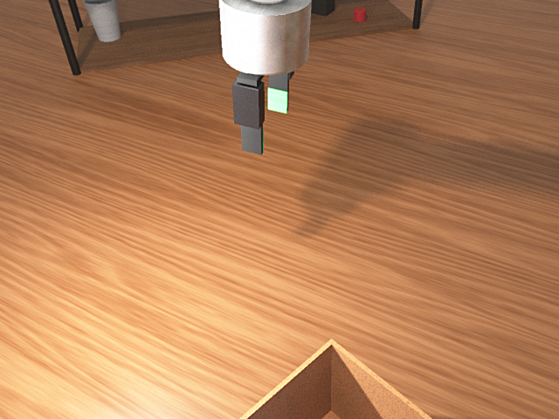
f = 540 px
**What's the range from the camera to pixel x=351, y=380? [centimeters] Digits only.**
49.9

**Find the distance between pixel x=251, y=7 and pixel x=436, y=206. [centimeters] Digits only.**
47.4

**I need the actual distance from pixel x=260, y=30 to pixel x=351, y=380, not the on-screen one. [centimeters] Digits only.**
32.6

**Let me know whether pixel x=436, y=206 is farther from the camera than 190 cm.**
No.

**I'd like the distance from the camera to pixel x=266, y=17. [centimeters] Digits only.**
45.4

